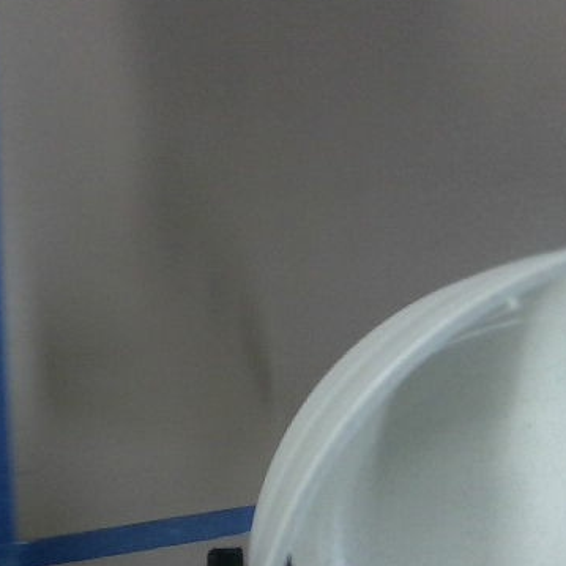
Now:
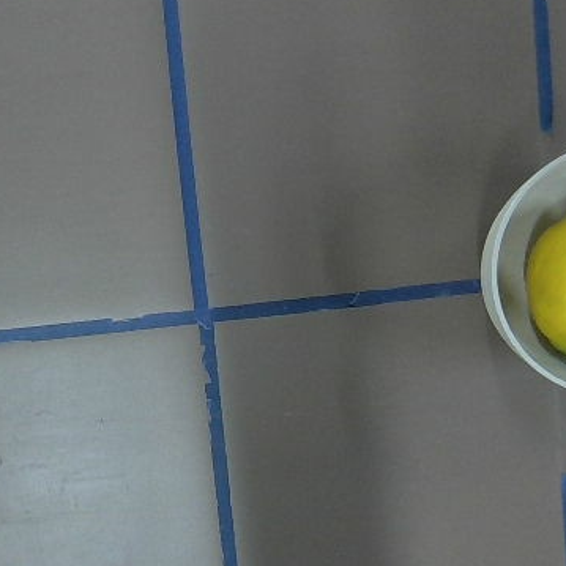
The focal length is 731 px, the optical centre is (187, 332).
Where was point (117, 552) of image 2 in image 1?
out of view
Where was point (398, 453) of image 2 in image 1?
out of view
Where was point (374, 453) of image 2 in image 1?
out of view
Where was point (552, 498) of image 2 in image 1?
out of view
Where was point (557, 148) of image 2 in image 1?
out of view
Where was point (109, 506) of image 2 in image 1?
out of view
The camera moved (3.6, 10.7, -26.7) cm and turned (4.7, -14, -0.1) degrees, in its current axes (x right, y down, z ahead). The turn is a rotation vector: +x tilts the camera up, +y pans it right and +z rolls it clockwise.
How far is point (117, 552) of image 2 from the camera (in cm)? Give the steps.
Same point in image 1: out of view, so can't triangulate
Estimated depth ~ 51.5 cm
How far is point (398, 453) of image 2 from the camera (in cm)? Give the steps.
Same point in image 1: out of view, so can't triangulate
Estimated depth ~ 50.9 cm
